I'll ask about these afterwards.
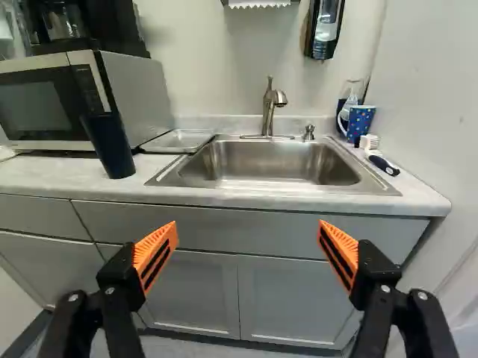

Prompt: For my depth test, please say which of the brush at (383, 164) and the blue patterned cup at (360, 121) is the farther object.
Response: the blue patterned cup

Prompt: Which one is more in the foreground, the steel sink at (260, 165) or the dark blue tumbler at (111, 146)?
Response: the dark blue tumbler

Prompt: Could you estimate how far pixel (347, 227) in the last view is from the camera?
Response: 39.4 cm

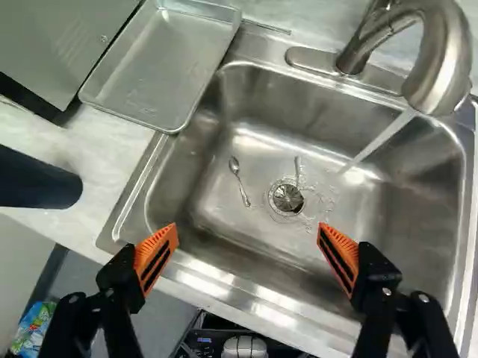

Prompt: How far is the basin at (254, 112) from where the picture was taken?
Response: 47.0 cm

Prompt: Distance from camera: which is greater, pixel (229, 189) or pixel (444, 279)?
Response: pixel (229, 189)

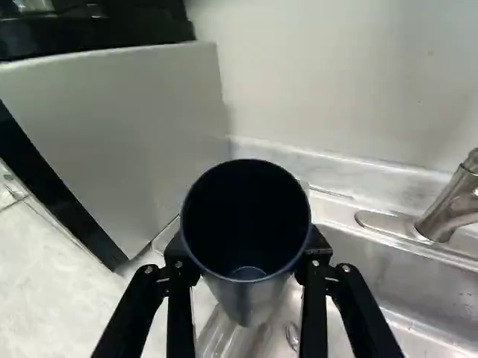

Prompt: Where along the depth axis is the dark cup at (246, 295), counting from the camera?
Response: 9.9 cm

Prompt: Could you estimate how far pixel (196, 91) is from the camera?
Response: 30.9 cm

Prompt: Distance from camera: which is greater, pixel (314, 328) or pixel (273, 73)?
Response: pixel (273, 73)

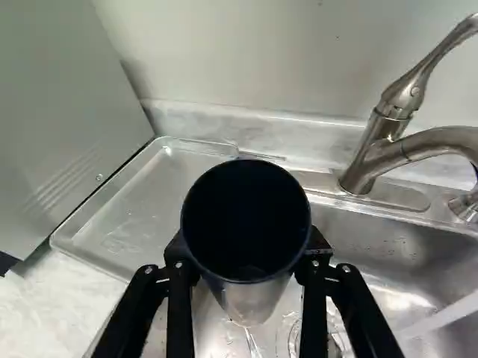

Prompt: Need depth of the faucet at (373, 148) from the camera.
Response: 24.4 cm

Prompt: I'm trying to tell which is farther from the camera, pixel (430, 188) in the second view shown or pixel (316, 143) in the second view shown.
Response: pixel (316, 143) in the second view shown

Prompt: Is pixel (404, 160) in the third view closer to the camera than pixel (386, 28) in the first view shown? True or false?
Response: true

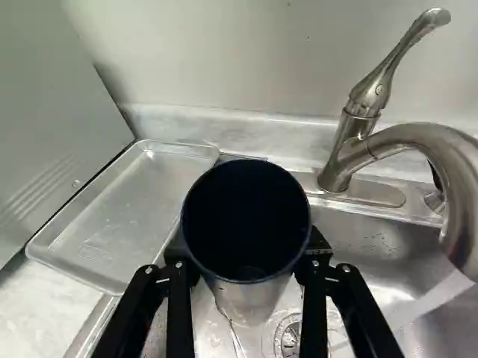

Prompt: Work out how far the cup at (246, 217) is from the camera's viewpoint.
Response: 16.2 cm

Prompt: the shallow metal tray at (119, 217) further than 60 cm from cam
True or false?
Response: false

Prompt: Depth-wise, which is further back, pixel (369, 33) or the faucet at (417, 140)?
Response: pixel (369, 33)

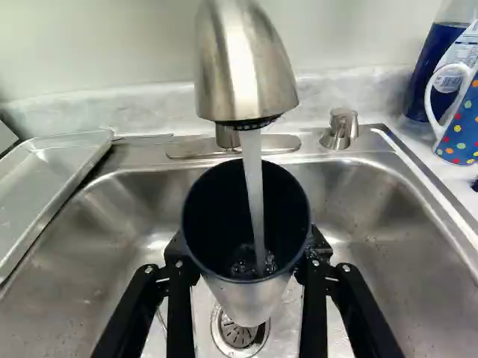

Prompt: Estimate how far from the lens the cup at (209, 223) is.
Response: 14.8 cm

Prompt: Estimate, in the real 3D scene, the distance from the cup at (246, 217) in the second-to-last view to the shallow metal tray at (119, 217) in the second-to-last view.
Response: 28.4 cm

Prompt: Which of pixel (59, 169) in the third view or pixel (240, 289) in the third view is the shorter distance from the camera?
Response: pixel (240, 289) in the third view

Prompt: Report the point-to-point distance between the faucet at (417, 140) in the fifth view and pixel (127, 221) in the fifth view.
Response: 40.5 cm

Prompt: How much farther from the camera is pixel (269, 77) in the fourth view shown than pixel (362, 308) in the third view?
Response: 23.7 cm

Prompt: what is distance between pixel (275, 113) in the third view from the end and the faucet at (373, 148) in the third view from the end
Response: 19.7 cm

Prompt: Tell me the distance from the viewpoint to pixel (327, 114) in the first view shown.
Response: 81.0 cm

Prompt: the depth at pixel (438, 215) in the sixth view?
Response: 20.2 cm

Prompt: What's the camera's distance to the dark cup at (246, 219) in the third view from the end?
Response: 16.4 cm

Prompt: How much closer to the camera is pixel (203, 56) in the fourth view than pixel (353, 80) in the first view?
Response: 37.5 cm

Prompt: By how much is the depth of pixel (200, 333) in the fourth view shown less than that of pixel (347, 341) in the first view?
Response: 28.6 cm

